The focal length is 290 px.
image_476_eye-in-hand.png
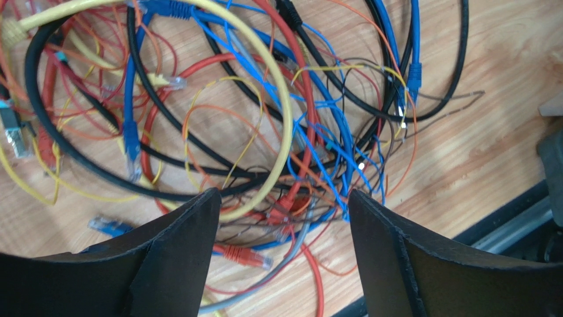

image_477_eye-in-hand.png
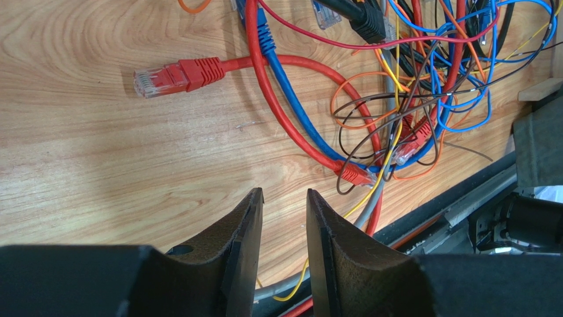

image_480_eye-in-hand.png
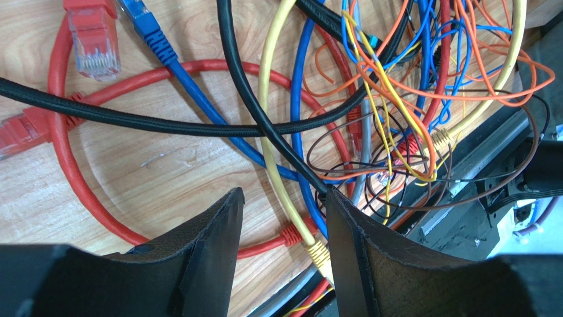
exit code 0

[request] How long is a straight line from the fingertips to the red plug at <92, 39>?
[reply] about 0.103 metres
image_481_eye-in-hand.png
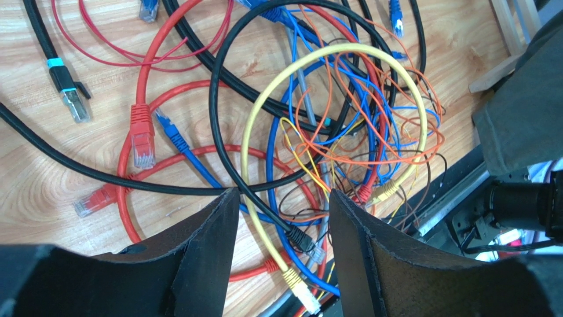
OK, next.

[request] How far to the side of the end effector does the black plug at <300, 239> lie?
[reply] right 0.013 metres
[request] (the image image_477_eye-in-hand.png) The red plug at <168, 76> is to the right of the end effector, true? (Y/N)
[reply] N
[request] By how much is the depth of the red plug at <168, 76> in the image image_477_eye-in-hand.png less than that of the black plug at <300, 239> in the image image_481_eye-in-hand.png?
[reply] 0.104 metres
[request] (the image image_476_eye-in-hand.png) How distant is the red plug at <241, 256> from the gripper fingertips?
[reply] about 0.124 metres
